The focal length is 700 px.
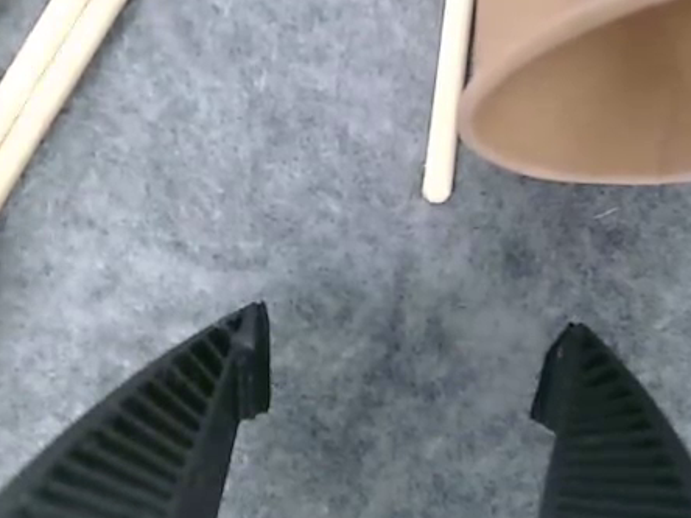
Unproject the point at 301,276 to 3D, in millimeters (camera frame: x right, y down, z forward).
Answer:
(-9, 3, 138)

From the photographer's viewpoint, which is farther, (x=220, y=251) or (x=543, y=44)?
(x=220, y=251)

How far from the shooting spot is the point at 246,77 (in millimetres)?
139

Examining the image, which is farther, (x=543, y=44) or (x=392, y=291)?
(x=392, y=291)

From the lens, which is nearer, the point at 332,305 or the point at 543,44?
the point at 543,44

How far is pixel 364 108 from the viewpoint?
0.463ft

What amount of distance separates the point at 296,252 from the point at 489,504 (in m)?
0.06

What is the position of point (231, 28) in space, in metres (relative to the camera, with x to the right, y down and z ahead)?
(-0.023, -0.047, 0.139)

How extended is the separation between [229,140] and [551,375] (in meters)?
0.07

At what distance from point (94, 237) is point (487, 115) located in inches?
3.05

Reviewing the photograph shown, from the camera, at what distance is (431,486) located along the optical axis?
140 mm

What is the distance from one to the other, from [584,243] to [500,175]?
0.072ft

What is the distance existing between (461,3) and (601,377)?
0.08 m

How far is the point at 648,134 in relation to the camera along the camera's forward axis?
13.8cm

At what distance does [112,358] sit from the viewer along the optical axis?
13.5 cm

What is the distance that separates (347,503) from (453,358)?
3.4 centimetres

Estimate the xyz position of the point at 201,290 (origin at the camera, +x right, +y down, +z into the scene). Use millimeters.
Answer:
(-28, 6, 137)

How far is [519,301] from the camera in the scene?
0.467 ft

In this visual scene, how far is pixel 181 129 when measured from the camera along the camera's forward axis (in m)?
0.14

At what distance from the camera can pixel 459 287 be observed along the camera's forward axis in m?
0.14

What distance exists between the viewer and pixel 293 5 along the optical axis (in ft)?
0.46
